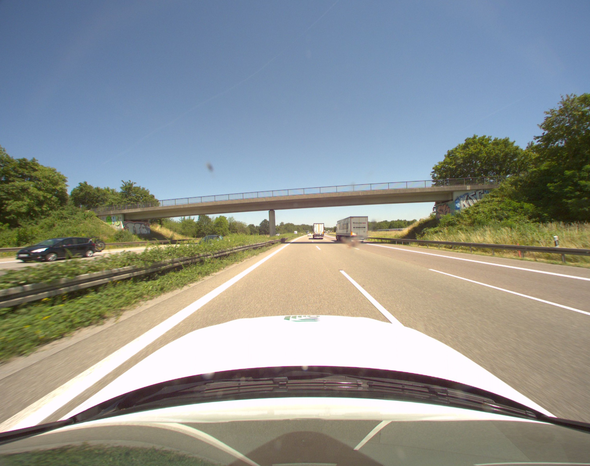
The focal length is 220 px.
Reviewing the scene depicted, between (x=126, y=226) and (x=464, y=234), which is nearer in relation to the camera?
(x=464, y=234)

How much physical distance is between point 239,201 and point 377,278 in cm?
2993

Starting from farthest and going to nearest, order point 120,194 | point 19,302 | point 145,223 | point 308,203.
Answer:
point 120,194 → point 145,223 → point 308,203 → point 19,302

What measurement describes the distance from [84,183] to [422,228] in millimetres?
67829

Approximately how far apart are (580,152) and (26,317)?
36190mm

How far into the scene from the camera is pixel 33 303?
3.96m

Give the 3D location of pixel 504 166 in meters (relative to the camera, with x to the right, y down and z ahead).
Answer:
(32.17, -10.04, 34.50)

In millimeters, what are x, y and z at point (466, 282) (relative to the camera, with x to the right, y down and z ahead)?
(5033, 1508, 6633)

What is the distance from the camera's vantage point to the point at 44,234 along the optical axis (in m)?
31.5

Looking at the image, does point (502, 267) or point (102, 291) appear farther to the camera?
point (502, 267)

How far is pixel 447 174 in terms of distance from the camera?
126ft

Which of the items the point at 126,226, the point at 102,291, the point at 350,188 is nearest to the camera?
the point at 102,291

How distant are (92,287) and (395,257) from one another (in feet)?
45.3

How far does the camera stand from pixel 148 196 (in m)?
49.4

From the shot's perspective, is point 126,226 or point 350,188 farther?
point 126,226

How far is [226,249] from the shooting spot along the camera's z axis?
12083mm

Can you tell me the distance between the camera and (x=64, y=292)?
437 cm

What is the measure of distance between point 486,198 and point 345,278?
28.6 m

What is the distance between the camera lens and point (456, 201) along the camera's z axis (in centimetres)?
2935

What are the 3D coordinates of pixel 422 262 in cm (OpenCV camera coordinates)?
(617, 154, 1103)

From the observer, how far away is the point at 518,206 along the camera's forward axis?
75.6ft

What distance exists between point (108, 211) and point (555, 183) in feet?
195

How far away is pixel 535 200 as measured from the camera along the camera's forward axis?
22.4m
